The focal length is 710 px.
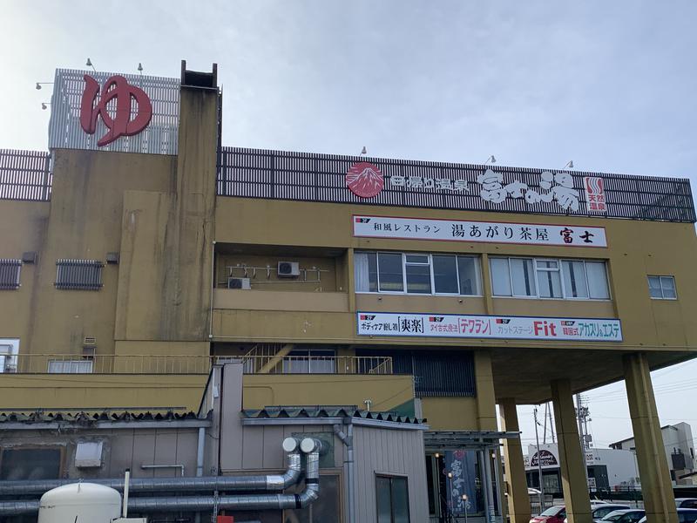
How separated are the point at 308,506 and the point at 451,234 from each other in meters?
15.3

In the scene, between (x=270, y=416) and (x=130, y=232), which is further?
(x=130, y=232)

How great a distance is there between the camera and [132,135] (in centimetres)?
2450

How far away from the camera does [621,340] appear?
2517 centimetres

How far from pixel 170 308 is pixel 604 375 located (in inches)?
733

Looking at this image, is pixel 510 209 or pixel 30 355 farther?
pixel 510 209

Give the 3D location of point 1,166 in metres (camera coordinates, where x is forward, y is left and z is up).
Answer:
(23.42, 11.40, 3.13)

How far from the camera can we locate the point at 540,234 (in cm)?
2577

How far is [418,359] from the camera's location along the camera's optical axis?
24859mm

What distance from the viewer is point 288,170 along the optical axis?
2472 centimetres

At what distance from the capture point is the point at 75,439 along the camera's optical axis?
11.3 metres

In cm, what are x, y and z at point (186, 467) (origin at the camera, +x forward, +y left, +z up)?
(1153, 261, -333)

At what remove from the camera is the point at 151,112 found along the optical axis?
2478 cm

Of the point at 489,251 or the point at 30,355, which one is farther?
the point at 489,251

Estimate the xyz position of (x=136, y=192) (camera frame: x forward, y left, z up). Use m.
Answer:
(23.08, 6.86, 2.24)

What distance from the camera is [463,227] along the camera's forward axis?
82.8 feet

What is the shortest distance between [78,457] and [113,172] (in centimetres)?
1473

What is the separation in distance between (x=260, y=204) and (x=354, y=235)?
3323 mm

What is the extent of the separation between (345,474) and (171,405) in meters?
9.94

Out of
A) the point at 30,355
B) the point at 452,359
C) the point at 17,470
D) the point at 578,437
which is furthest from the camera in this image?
the point at 578,437

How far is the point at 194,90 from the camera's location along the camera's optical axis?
24.5 m

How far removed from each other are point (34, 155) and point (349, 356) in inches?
491

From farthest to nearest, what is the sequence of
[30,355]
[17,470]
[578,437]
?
[578,437], [30,355], [17,470]
